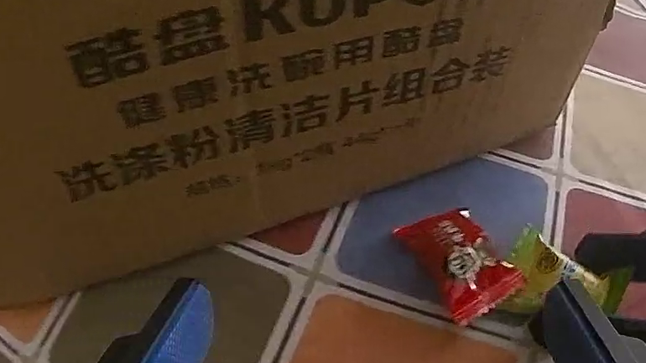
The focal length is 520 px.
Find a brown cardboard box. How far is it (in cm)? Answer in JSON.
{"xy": [123, 4], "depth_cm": 8.9}
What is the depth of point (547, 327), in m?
0.110
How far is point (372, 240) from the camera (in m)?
0.178
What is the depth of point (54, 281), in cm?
13.9
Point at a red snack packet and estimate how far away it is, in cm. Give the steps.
Location: (455, 251)
Edge pixels: (432, 276), (487, 238)
Size in pixels = sqrt((487 - 432)^2 + (276 - 238)^2) = 67 px
Actual size: about 2.2 cm
Depth = focal length * actual size / size in pixels = 520 * 2.2 / 67 = 17.1 cm
